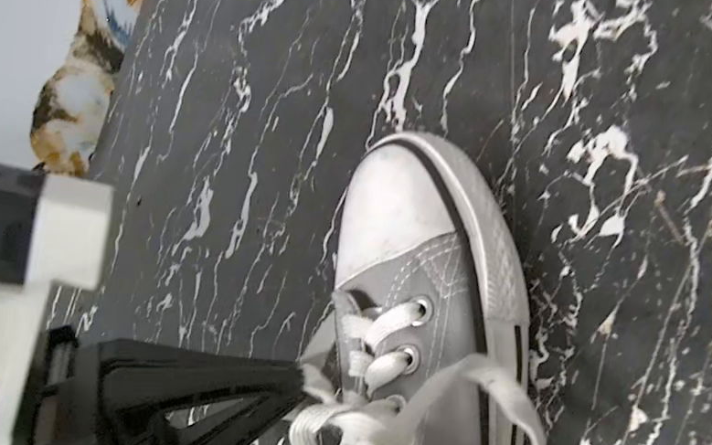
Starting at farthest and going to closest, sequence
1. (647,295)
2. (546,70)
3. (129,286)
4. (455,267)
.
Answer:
(129,286) > (546,70) > (455,267) > (647,295)

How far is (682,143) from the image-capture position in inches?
7.72

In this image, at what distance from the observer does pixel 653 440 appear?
17.8 centimetres

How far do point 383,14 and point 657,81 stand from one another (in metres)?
0.18

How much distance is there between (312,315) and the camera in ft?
1.11

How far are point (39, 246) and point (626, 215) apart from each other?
0.20 metres

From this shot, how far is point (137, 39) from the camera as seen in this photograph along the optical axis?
0.64 m

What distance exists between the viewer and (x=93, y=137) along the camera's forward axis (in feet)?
2.39

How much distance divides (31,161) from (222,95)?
1.025 ft

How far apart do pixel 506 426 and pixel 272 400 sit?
0.13 meters

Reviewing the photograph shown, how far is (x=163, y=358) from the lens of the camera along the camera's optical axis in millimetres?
289

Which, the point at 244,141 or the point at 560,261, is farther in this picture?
the point at 244,141

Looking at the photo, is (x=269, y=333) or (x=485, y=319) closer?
(x=485, y=319)

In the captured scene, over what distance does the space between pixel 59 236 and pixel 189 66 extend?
31.7 centimetres

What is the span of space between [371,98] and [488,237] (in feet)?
0.47

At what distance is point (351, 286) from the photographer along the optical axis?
0.811 ft

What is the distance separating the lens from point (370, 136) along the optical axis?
336mm

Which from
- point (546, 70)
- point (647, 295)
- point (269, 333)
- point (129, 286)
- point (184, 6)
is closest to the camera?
point (647, 295)

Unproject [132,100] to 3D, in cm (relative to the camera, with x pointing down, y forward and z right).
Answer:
(-9.5, 61.2, -18.1)

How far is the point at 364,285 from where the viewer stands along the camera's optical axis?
0.796ft

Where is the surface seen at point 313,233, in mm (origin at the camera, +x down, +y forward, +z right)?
(7, 355, -19)

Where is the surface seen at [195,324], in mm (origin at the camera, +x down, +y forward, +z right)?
(64, 433, -97)

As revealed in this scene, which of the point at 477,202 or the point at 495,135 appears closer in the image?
the point at 477,202
